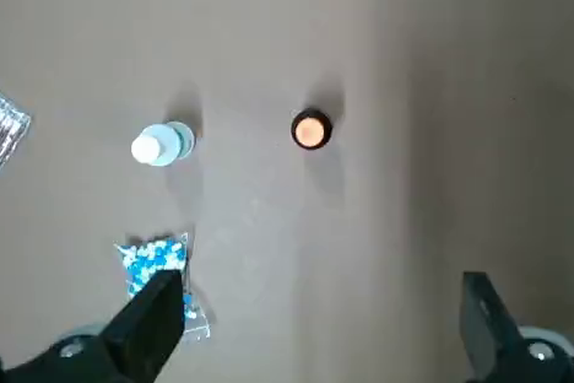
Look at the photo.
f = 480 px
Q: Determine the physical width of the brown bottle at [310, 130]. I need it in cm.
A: 4.4 centimeters
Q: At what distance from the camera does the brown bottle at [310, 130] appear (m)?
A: 0.496 meters
